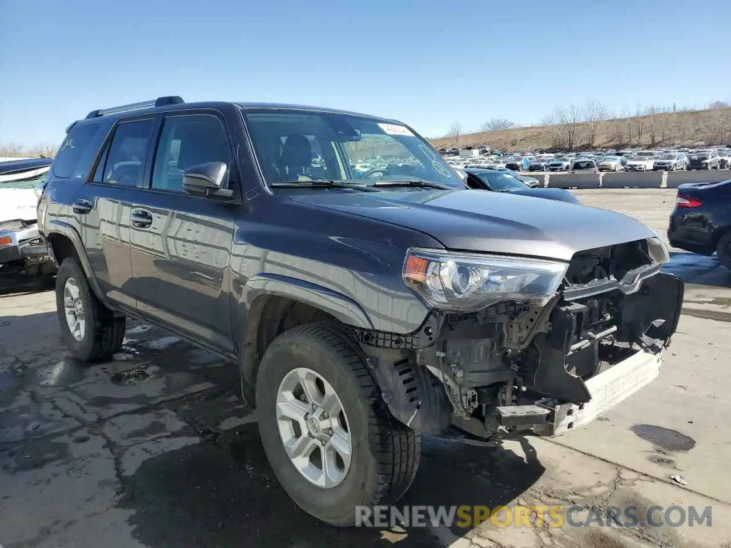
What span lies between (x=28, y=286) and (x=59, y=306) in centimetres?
416

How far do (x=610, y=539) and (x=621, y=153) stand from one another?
71.3m

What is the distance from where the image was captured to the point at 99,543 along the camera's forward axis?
263 centimetres

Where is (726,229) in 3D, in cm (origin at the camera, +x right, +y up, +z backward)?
(507, 62, -812)

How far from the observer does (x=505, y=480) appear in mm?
3146

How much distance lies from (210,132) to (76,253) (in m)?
2.20

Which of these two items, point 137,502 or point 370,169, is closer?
point 137,502

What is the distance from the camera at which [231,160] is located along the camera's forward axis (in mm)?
3260

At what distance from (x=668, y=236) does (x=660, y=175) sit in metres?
26.5

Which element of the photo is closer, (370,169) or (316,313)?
(316,313)

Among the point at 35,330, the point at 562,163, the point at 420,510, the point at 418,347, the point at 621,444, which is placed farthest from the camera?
the point at 562,163

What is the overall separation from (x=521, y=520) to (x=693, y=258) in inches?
350

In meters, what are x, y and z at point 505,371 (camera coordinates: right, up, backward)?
(0.57, -0.40, -2.34)

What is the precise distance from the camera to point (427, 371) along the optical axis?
7.75 ft

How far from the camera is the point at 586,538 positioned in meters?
2.65

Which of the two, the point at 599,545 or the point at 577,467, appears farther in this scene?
the point at 577,467

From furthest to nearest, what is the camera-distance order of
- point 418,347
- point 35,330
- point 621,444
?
point 35,330
point 621,444
point 418,347

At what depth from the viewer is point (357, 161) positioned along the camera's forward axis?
3676 mm

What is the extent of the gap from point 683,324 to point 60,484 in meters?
5.79

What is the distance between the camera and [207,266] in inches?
128

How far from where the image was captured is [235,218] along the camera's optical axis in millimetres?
3104

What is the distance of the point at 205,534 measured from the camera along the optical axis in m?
2.69

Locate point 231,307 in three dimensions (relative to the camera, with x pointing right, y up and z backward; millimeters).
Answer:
(-729, -184, -3131)
